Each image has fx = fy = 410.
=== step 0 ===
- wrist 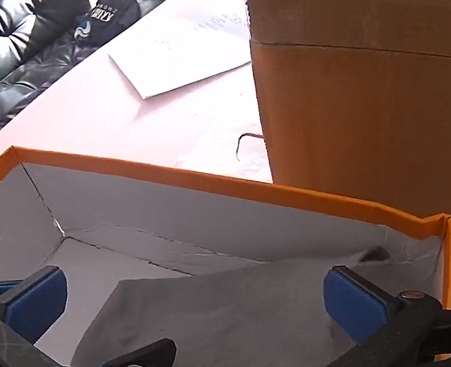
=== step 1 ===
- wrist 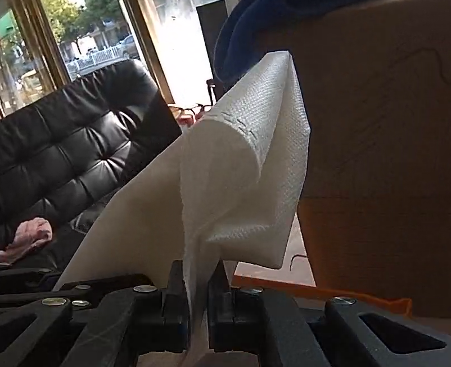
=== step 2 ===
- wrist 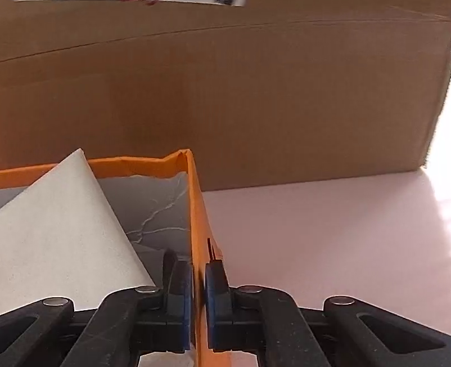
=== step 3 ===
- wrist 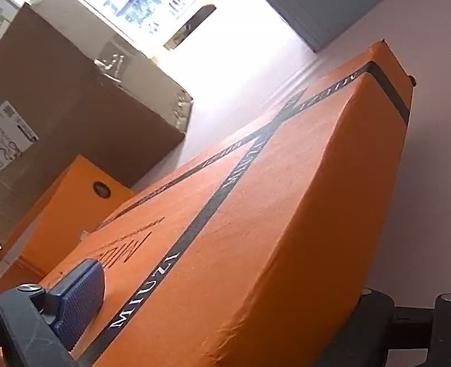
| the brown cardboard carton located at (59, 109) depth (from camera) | 55.5cm. |
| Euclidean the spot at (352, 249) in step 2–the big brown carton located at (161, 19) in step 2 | 19.7cm. |
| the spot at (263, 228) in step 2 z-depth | 30.7cm. |
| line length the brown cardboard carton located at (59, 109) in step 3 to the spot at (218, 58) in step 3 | 32.2cm. |
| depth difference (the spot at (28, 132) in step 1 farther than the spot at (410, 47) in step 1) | 146.9cm. |
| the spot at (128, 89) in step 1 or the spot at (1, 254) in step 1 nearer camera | The spot at (1, 254) in step 1. |
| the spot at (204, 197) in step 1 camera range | 11.2cm. |
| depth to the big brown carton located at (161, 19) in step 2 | 22.0cm. |
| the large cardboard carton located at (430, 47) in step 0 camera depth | 19.3cm. |
